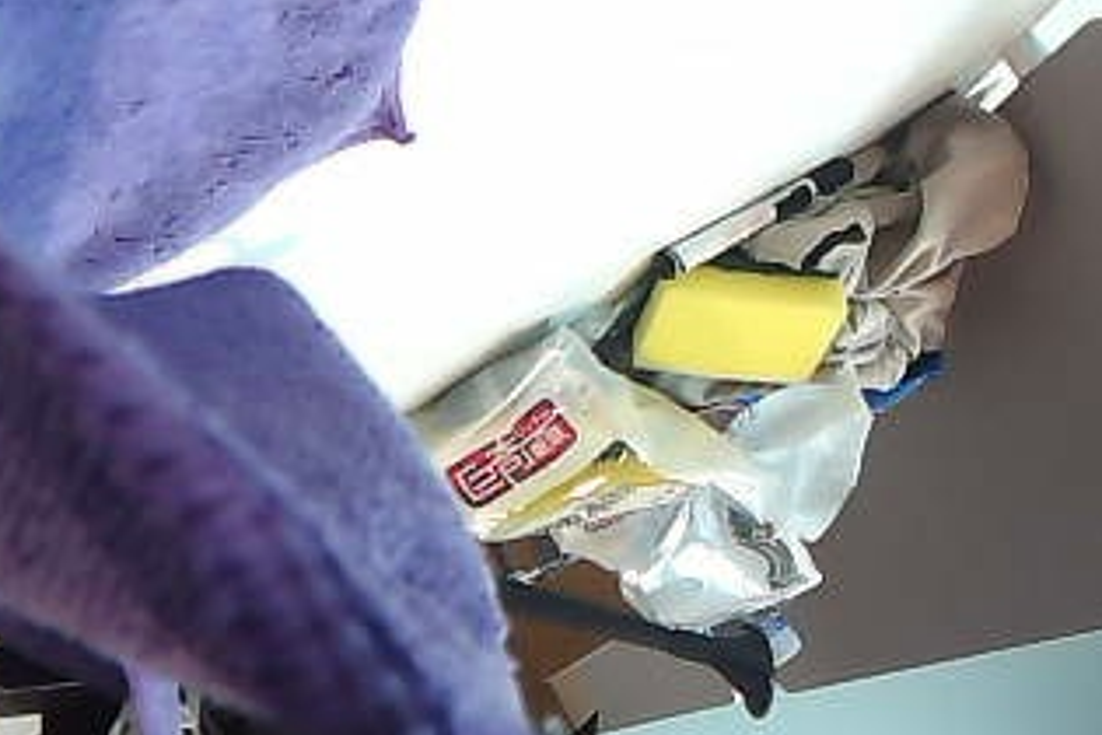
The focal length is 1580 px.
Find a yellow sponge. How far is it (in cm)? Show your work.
Position in the image: (715, 323)
Opposite edges: (643, 317), (838, 331)
Apparent size = sqrt((838 - 643)^2 + (331 - 317)^2) = 196 px
True size ≈ 10.9 cm
Distance from the camera = focal length * true size / apparent size = 1580 * 10.9 / 196 = 87.9 cm
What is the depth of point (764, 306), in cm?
85.8
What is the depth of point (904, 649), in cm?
134.9
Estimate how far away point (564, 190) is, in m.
0.581
